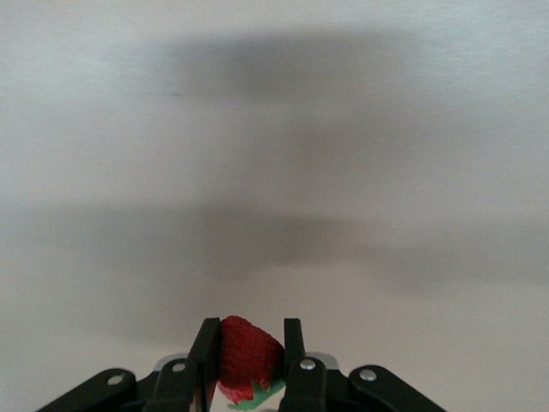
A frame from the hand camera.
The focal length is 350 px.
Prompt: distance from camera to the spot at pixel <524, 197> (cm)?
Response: around 18.9cm

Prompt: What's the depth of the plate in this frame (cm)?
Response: not in the image

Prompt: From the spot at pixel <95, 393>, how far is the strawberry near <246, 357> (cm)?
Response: around 6.0cm

